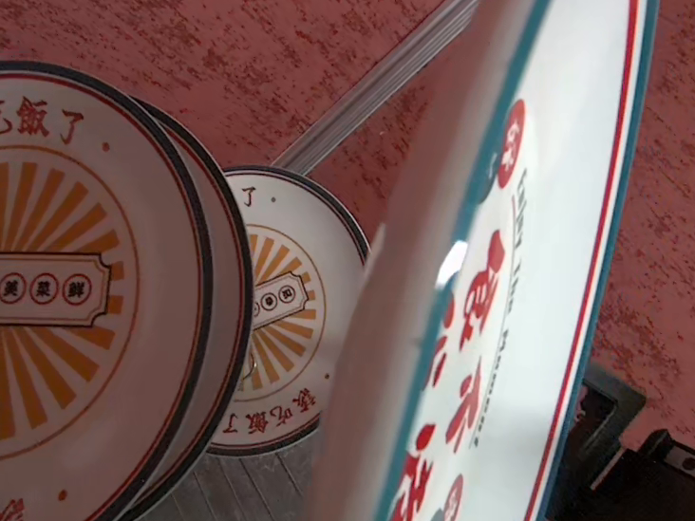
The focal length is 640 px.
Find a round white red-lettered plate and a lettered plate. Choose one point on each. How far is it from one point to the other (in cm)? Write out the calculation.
Round white red-lettered plate: at (306, 244), depth ≈ 43.8 cm
Lettered plate: at (27, 184), depth ≈ 25.7 cm
Gap across the image ≈ 11.8 cm
Depth gap = 43.8 − 25.7 = 18.1 cm
Total distance = √(gap across the image² + depth gap²) = √(11.8² + 18.1²) = 21.6 cm
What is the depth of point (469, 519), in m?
0.193
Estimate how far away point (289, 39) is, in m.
0.762
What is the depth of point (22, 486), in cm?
22.4
